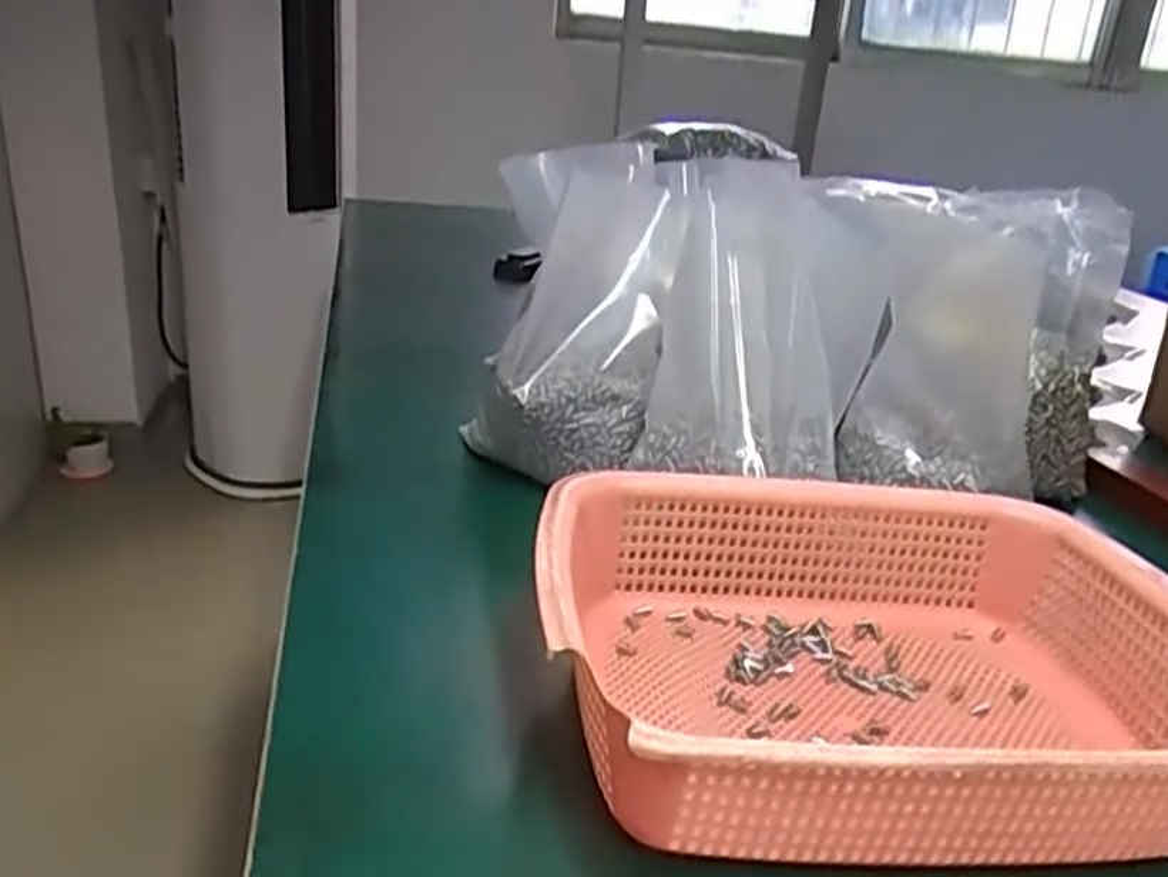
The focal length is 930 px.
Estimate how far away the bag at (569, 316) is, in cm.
60.8
